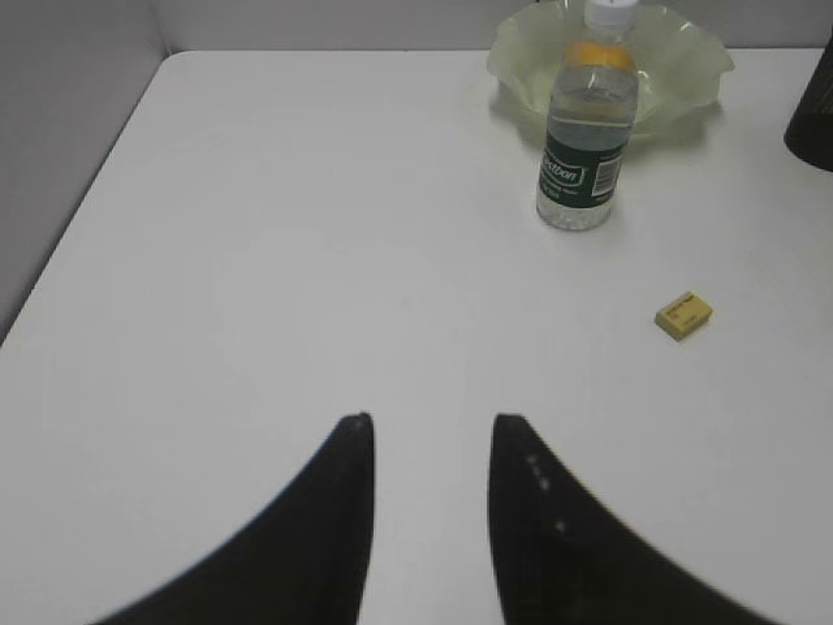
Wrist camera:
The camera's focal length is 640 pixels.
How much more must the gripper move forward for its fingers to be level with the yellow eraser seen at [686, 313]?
29.7cm
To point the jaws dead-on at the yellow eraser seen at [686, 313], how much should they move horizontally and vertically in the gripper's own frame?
Right 17.6cm, down 9.6cm
